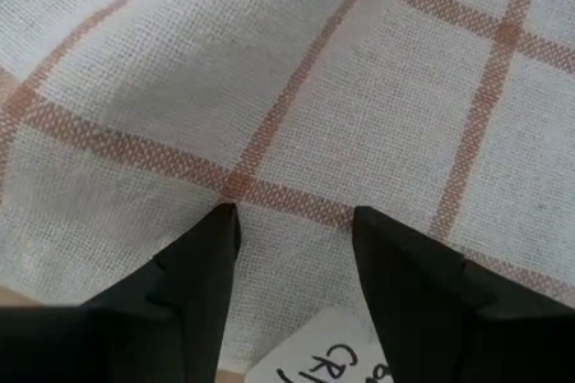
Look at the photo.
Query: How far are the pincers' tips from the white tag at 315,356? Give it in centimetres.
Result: 3.6 centimetres
